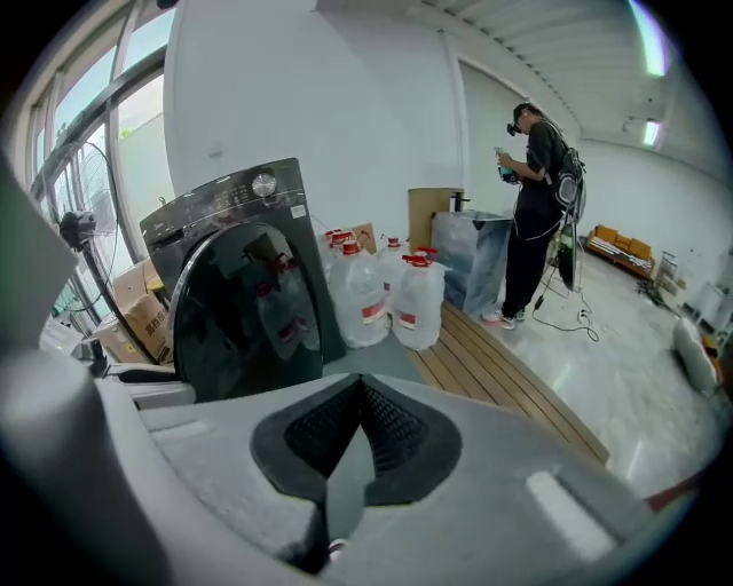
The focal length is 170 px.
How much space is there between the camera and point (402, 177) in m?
1.210

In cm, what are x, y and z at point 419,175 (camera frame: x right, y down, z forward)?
(47.0, -92.7, 123.5)

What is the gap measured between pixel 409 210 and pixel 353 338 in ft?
3.685

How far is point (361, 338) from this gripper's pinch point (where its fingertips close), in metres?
0.744

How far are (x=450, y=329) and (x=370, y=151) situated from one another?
135.5 centimetres

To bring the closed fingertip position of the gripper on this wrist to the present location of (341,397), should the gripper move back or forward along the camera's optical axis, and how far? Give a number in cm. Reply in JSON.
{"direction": "back", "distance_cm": 1.9}

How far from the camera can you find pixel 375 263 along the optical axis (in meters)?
0.757

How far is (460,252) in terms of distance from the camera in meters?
1.179

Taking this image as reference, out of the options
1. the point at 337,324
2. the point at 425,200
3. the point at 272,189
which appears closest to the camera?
the point at 272,189

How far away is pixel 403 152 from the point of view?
3.654 ft

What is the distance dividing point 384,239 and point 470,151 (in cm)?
124.8

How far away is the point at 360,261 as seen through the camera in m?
0.715

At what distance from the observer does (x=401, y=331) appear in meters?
0.895

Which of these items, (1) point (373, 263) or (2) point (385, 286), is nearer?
(1) point (373, 263)

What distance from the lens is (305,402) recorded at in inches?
2.84

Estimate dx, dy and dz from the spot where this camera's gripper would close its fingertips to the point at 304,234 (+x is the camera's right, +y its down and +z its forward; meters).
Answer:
(-0.170, -0.221, 0.396)

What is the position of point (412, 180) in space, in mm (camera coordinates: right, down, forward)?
(409, -879, 1240)

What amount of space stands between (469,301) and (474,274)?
250 millimetres

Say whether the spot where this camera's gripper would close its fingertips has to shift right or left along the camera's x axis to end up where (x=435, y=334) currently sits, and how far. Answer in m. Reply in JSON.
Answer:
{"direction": "right", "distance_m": 0.408}

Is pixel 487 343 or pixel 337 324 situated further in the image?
pixel 487 343

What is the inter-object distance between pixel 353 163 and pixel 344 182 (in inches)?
6.10

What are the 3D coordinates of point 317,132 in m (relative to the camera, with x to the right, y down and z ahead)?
(-0.292, -1.035, 0.894)

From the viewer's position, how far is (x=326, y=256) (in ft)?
2.583

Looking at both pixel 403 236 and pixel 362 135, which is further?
pixel 403 236

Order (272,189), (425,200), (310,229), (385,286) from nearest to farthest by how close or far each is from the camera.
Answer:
(272,189) → (310,229) → (385,286) → (425,200)

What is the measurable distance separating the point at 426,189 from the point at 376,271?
105.0 cm

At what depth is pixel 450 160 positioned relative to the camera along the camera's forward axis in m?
1.236
